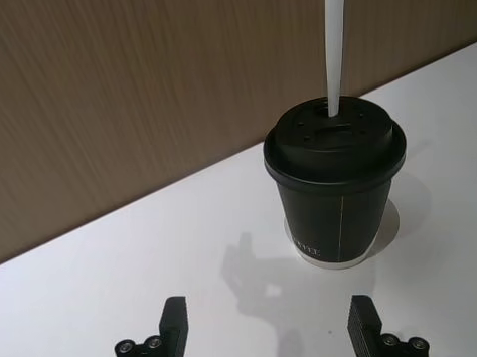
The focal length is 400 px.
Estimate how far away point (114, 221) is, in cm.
37.5
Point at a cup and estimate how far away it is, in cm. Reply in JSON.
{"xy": [332, 165], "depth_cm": 23.3}
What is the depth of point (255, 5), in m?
0.346
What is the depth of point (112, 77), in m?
0.317
